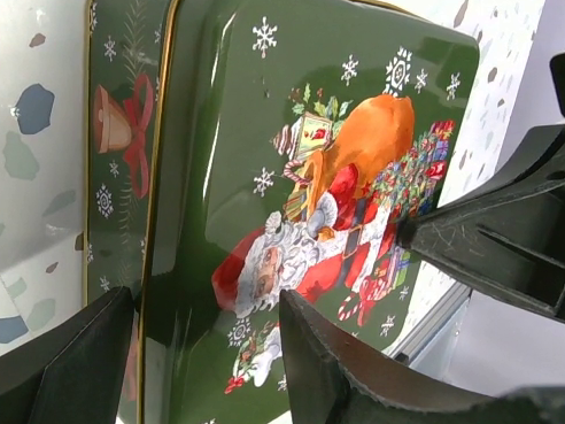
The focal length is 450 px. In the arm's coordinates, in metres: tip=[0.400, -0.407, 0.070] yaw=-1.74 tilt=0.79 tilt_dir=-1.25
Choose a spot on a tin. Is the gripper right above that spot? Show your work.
Tin: pixel (273, 120)
Going straight down, the gripper lands at: (204, 294)
Error right in the picture ≈ 0.020 m
Error up in the picture ≈ 0.057 m
Picture right, in the arm's axes = (cos(yaw), sin(yaw)) = (cos(-1.74), sin(-1.74)) = (-0.168, -0.986)
Picture up, in the arm's axes = (-sin(yaw), cos(yaw)) = (0.986, -0.168)
Move = error right × picture right + error up × picture up = 0.020 × (-0.168, -0.986) + 0.057 × (0.986, -0.168) = (0.053, -0.029) m
Target = tip + move = (0.400, -0.407) + (0.053, -0.029) = (0.453, -0.436) m
Distance to move = √(0.053² + (-0.029)²) = 0.060 m
Lined up (within 0.02 m)? 0.060 ≥ 0.02, so no
